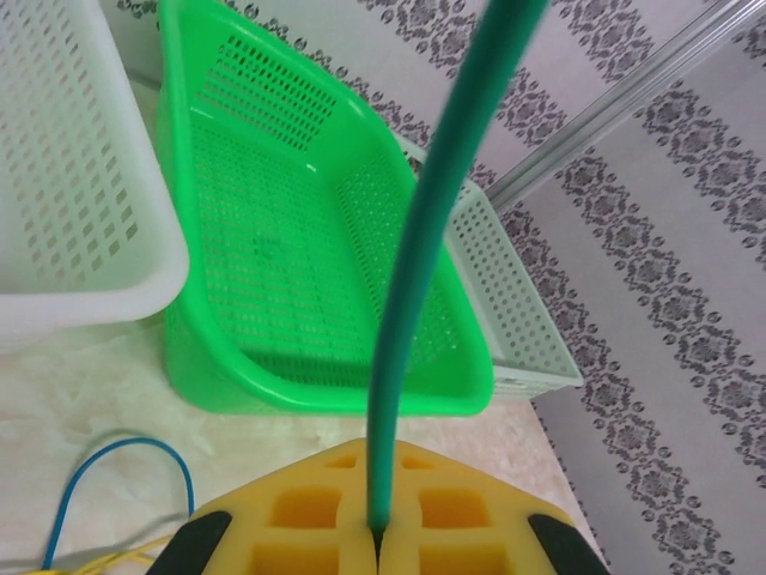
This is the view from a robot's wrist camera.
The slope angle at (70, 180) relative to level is 76°.
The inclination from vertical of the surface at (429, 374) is 7°.
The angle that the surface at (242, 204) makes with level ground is 1°.
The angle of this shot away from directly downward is 60°.
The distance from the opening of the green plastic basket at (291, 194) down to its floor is 9 centimeters.
